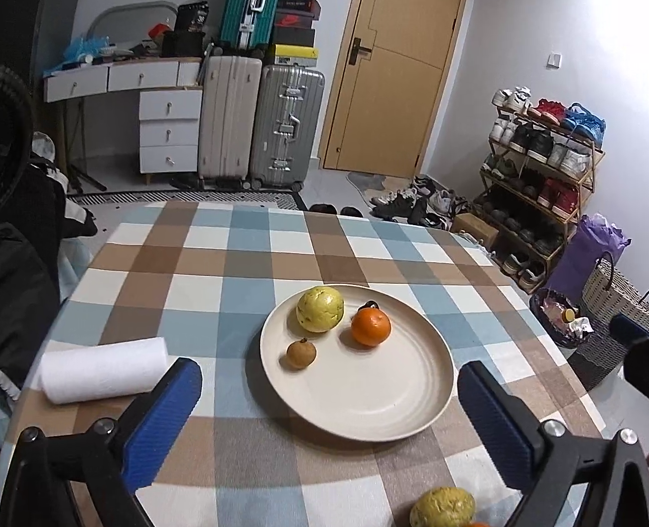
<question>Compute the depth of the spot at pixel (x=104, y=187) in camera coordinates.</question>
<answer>Estimated at 176.7 cm.</answer>
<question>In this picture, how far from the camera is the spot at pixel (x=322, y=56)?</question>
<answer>I'd say 227.0 cm.</answer>
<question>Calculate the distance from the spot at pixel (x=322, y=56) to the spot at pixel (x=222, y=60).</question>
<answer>The distance is about 117.2 cm.</answer>
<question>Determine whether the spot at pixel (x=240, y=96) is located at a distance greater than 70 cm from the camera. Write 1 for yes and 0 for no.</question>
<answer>1</answer>
